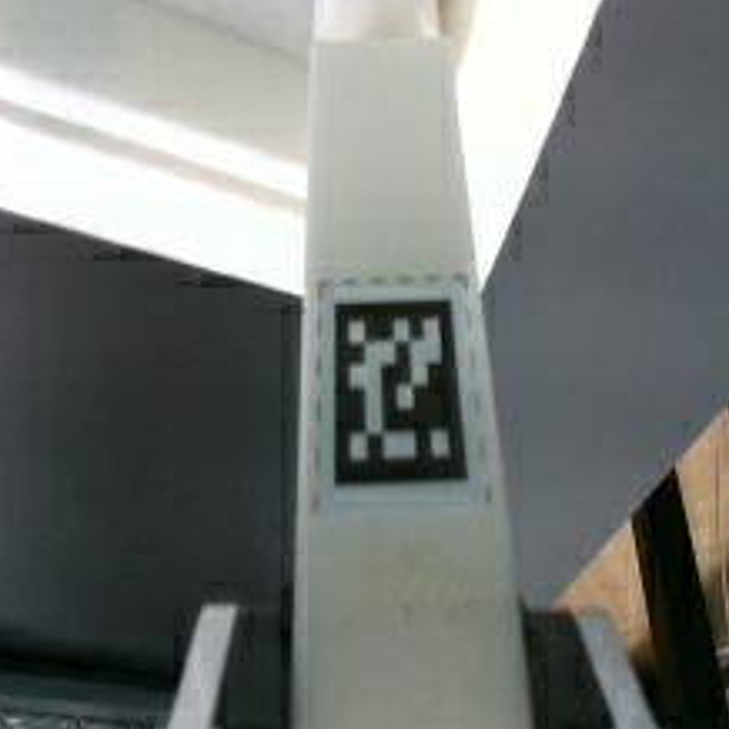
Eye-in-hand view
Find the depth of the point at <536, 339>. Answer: 0.23 metres.
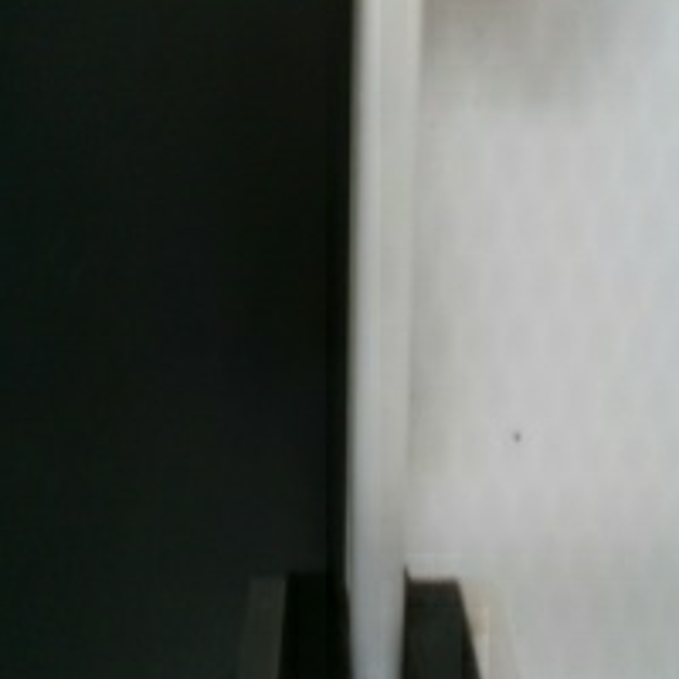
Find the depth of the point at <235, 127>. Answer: 0.09 metres.
